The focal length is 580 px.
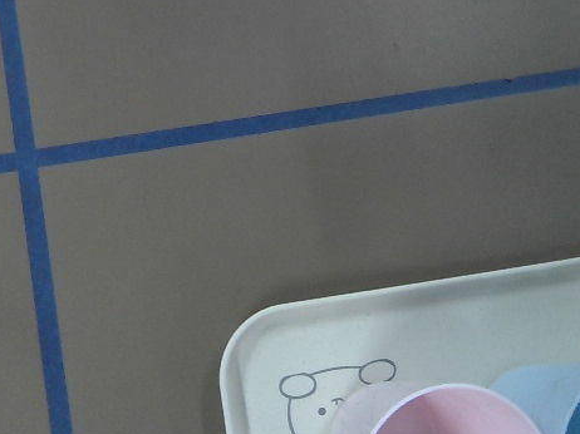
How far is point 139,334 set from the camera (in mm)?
283

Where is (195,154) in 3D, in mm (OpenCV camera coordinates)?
(-49, -32, 301)

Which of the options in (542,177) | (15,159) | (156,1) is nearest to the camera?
(15,159)

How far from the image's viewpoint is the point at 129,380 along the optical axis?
0.279m

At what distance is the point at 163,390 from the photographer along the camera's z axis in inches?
11.07

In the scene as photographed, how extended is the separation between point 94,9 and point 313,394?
23.0 cm

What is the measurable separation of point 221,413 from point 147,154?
135 mm

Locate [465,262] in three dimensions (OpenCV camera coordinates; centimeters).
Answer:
(9.3, 2.4, 31.7)

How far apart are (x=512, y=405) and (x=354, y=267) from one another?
0.098 meters

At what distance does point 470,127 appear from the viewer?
330 mm

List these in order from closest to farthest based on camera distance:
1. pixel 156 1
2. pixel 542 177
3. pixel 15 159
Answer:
pixel 15 159
pixel 156 1
pixel 542 177

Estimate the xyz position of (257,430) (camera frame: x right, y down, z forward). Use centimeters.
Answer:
(-1.6, 10.4, 28.4)

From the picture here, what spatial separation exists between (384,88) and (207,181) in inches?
4.34

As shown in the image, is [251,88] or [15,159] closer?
[15,159]

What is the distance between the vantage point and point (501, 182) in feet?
1.076

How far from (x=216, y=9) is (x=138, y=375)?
0.196 metres

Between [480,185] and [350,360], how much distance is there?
0.391ft

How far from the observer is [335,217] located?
30.9 cm

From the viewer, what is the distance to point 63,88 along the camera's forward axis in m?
0.295

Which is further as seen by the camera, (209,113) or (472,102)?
(472,102)

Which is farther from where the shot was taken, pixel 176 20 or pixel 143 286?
pixel 176 20

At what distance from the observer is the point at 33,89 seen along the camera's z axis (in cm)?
29.2

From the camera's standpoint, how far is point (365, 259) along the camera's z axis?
308 mm
